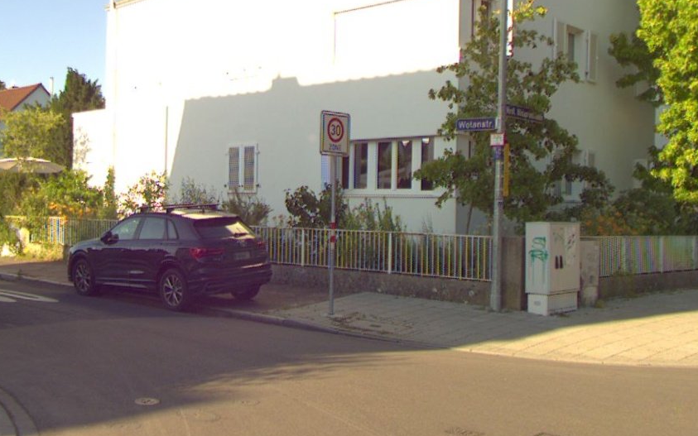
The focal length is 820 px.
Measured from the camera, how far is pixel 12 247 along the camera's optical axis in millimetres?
22159

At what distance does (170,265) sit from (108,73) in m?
13.1

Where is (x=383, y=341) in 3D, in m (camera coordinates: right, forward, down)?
(0.40, 10.95, 1.53)

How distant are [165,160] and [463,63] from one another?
10617 millimetres

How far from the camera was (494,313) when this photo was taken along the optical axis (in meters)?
13.1

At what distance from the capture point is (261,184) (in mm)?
20816

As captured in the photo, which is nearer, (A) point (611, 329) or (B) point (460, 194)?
(A) point (611, 329)

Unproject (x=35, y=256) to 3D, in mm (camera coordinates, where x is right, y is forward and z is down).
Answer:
(-8543, 21377, 1061)

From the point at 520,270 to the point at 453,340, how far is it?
2906mm

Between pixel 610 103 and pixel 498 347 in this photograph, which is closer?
pixel 498 347

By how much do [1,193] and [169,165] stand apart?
534 centimetres

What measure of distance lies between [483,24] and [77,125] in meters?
17.4

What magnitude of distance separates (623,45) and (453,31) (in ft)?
22.2

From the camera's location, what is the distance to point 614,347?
36.4ft

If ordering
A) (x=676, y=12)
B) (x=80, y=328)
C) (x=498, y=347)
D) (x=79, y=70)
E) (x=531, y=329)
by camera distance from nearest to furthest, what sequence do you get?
(x=80, y=328)
(x=498, y=347)
(x=531, y=329)
(x=676, y=12)
(x=79, y=70)

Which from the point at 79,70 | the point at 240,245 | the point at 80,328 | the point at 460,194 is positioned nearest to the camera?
the point at 80,328

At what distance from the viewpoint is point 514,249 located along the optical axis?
45.4ft

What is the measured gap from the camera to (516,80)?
16037 mm

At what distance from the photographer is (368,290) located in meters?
15.1

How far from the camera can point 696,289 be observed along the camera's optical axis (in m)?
18.2

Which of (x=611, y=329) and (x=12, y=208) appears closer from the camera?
(x=611, y=329)

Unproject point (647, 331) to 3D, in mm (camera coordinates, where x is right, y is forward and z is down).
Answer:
(3917, 12265, 1470)

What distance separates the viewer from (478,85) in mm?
17916
